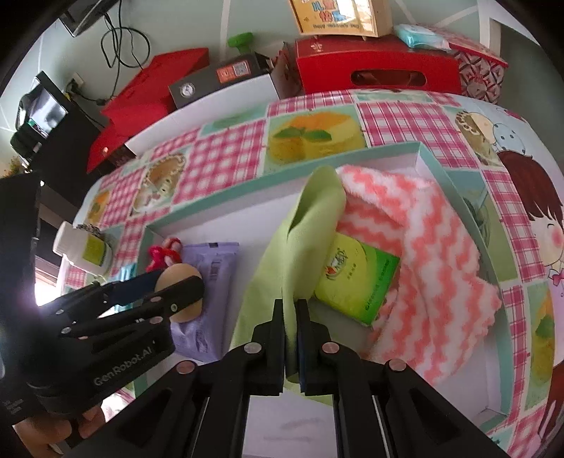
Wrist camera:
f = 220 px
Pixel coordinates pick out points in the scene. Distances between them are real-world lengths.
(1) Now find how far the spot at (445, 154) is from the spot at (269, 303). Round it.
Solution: roughly 23 centimeters
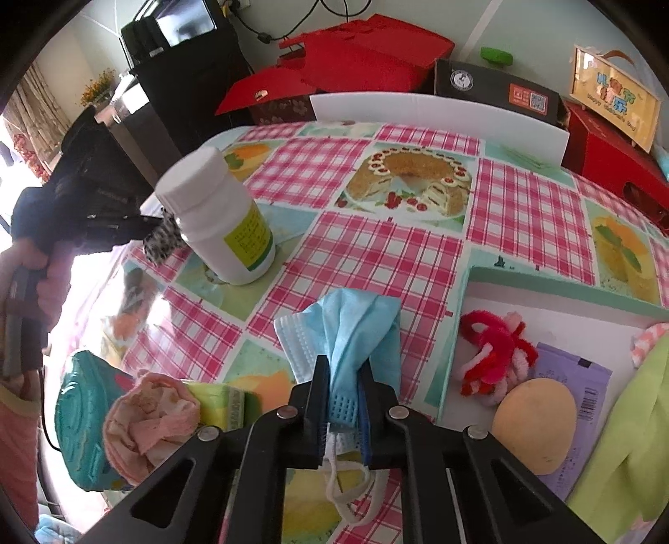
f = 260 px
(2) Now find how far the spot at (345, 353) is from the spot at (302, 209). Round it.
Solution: roughly 16 centimeters
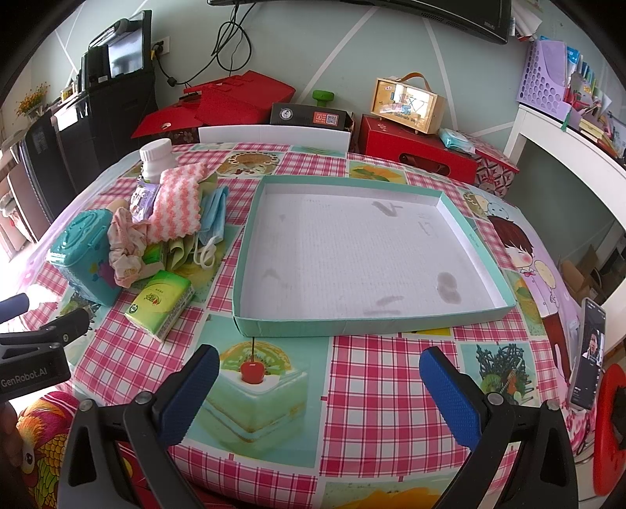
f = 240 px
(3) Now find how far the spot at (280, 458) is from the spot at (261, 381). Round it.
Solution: roughly 6 centimeters
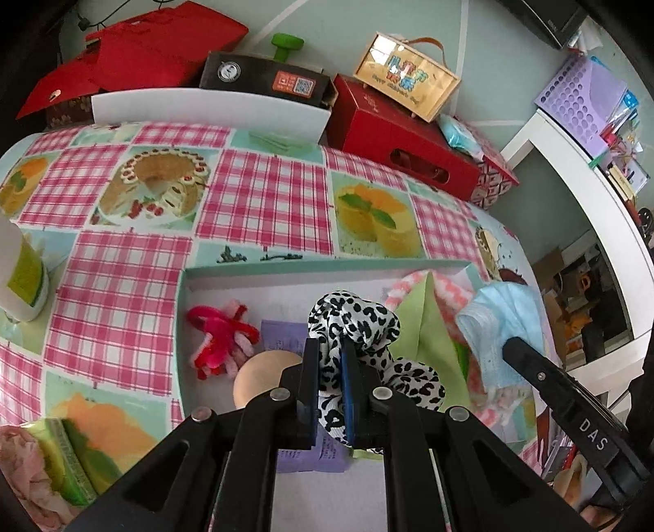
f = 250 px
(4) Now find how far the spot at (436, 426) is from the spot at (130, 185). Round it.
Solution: roughly 29 centimeters
